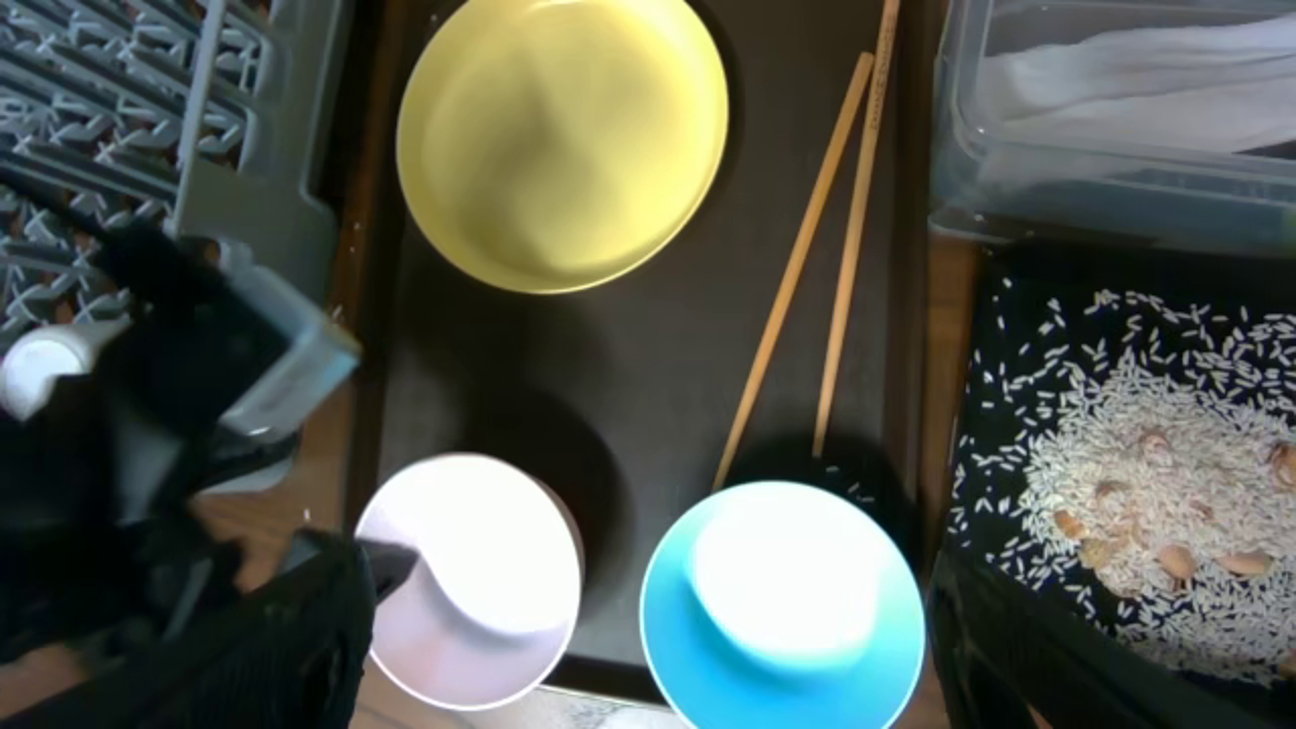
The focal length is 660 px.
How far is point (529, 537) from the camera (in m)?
0.35
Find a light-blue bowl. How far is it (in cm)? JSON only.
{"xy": [725, 691], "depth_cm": 30.1}
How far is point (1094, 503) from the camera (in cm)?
29.9
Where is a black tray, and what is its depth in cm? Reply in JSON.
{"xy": [578, 383], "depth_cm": 35.5}
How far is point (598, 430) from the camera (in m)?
0.35
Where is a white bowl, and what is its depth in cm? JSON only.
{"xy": [474, 624], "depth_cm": 35.4}
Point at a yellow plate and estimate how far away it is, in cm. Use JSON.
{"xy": [563, 108], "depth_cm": 36.8}
